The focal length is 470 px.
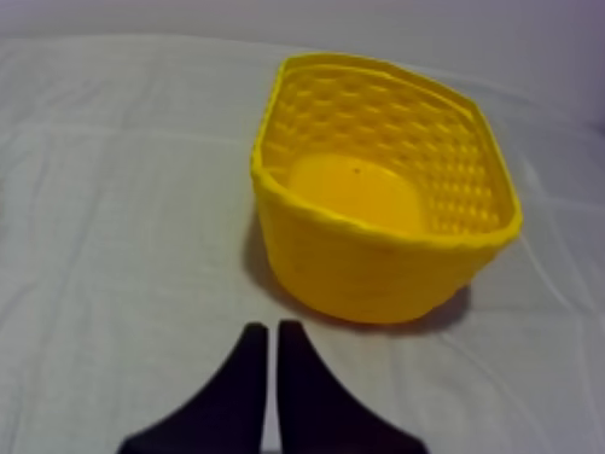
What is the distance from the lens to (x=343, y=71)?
39.5 centimetres

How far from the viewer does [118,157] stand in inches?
15.43

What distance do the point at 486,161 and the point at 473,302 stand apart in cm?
11.5

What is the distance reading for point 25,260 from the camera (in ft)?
0.97

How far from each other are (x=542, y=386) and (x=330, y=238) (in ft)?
0.71

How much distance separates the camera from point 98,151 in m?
0.39

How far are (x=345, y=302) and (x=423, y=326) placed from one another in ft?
0.24

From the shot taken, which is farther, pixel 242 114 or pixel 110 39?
pixel 110 39

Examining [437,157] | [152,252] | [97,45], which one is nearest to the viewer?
[152,252]

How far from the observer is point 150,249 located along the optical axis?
330 millimetres

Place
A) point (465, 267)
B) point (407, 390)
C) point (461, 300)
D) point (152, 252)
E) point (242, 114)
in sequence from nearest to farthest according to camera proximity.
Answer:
point (465, 267)
point (407, 390)
point (152, 252)
point (461, 300)
point (242, 114)

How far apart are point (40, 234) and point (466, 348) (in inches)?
13.04

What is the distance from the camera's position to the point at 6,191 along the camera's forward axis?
33.6 centimetres

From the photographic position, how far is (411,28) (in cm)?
61.0

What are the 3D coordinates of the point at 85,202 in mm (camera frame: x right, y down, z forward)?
(-174, -20, 348)

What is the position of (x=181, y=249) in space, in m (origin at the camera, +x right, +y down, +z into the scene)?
(-0.088, 0.016, 0.337)

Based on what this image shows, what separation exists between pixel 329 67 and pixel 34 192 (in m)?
0.27

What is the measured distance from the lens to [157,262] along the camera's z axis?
0.32 metres

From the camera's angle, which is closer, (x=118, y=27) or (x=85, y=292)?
(x=85, y=292)

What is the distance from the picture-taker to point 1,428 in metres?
0.21

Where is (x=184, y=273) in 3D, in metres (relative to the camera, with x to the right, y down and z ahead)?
(-0.083, 0.033, 0.323)

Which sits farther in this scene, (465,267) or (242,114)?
(242,114)

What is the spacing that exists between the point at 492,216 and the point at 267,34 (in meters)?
0.43
